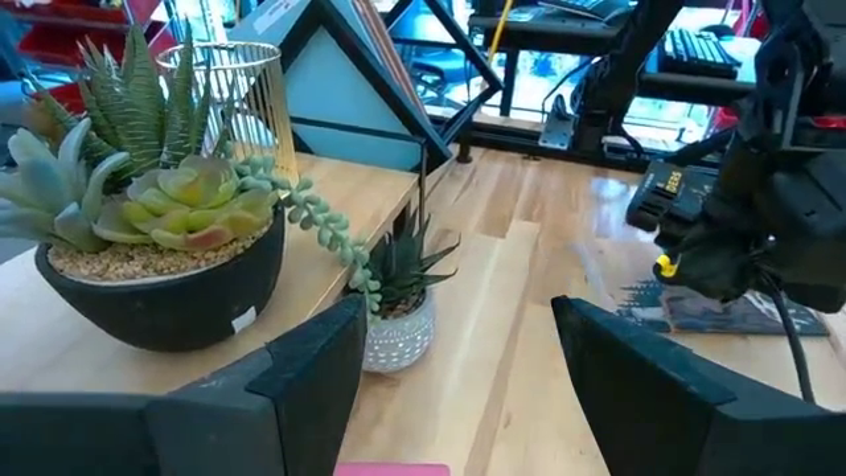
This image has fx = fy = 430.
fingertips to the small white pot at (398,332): 26.0 centimetres
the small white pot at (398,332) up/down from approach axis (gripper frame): down 13.9 centimetres
